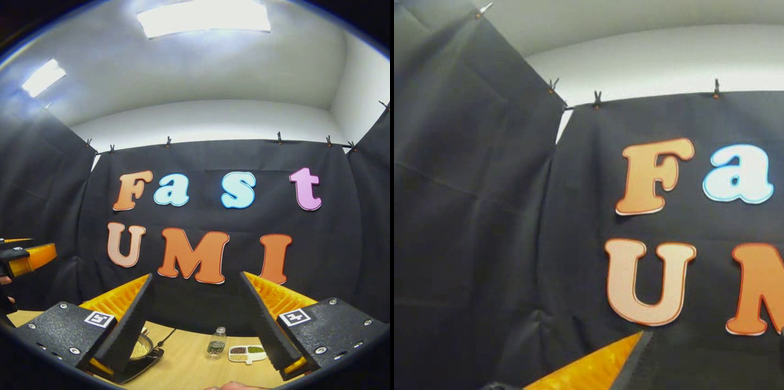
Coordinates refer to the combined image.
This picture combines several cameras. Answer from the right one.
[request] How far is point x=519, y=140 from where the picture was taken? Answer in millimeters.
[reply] Around 1159 millimeters.
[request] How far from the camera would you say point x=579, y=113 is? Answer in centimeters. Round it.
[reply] Around 139 centimeters.
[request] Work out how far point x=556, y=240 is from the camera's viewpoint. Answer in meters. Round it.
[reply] Around 1.13 meters.
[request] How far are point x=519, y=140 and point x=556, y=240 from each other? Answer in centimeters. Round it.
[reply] Around 47 centimeters.
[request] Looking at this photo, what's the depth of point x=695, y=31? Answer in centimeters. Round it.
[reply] Around 213 centimeters.
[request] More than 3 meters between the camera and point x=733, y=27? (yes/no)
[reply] No.
